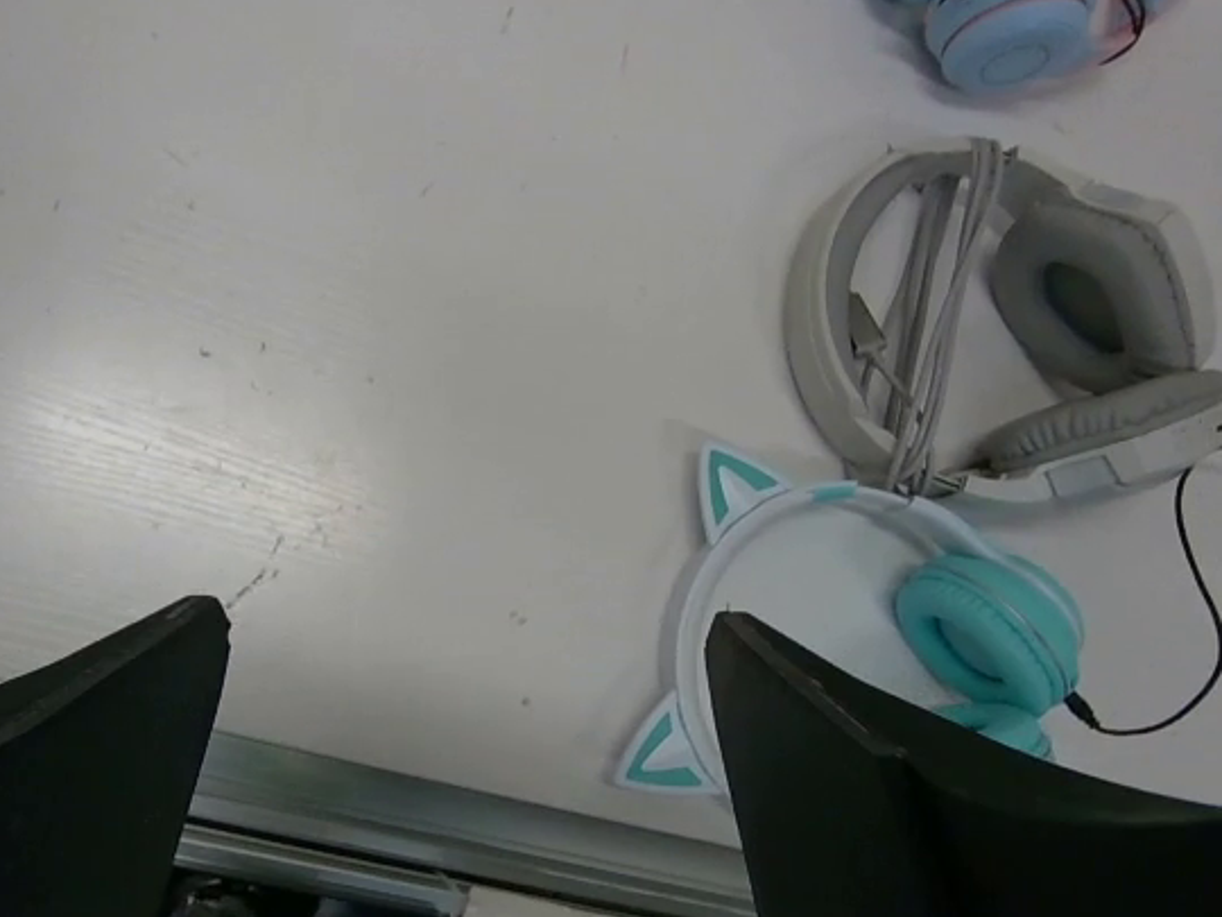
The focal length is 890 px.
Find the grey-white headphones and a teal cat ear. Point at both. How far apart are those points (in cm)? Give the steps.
Grey-white headphones: pixel (1098, 275), depth ≈ 44.2 cm
Teal cat ear: pixel (736, 481), depth ≈ 43.5 cm
Offset in the image plane ≈ 21.3 cm
Depth offset = 44.2 - 43.5 = 0.7 cm
Straight-line distance = sqrt(offset in the image plane^2 + depth offset^2) = sqrt(21.3^2 + 0.7^2) = 21.3 cm
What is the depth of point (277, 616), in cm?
40.4
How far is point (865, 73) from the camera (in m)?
0.496
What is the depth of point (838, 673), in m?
0.104
